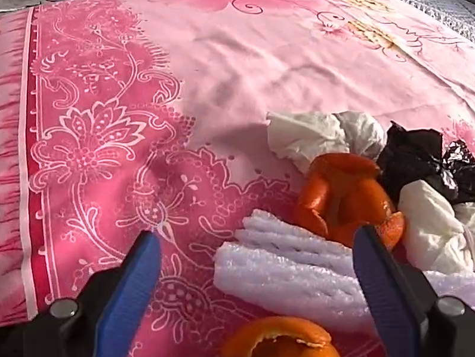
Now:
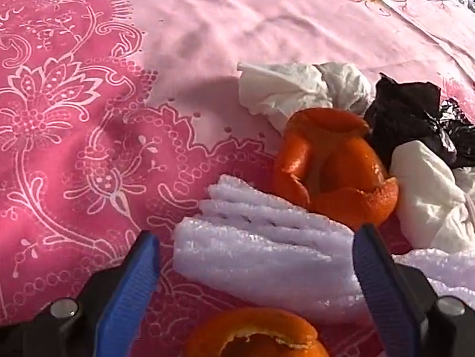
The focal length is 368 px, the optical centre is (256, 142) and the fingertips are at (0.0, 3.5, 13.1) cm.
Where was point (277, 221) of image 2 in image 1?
[300, 247]
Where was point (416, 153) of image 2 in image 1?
[420, 191]
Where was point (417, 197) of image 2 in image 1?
[420, 229]
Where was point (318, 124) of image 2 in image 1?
[336, 167]
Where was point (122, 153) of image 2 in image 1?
[166, 189]
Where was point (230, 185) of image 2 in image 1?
[261, 217]
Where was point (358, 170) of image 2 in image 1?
[370, 206]
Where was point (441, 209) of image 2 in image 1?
[441, 239]
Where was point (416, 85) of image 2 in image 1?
[421, 132]
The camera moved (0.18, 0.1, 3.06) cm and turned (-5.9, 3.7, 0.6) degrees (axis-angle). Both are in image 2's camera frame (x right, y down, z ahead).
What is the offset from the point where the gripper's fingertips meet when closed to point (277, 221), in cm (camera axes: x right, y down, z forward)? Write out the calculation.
Match in image 1: (300, 247)
Lens distortion: too large to triangulate
Depth by eye ≈ 13.6 cm
Right of the camera = (x - centre x) * depth / focal length = (277 - 256) * 13.6 / 368 = 0.8 cm
Down from the camera = (y - centre y) * depth / focal length = (221 - 142) * 13.6 / 368 = 2.9 cm
From the fingertips = (right, down, depth) - fingertips = (0.8, 2.9, 13.6) - (0.0, 3.5, 13.1) = (0.8, -0.6, 0.5) cm
Between the fingers? maybe
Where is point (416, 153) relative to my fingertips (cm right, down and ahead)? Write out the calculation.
Match in image 1: (420, 191)
Lens distortion: too large to triangulate
Depth by eye ≈ 16.0 cm
Right of the camera ≈ 7.5 cm
Down from the camera ≈ 0.5 cm
From the fingertips = (right, down, depth) - fingertips = (7.5, 0.5, 16.0) - (0.0, 3.5, 13.1) = (7.5, -3.0, 2.9) cm
Between the fingers? no
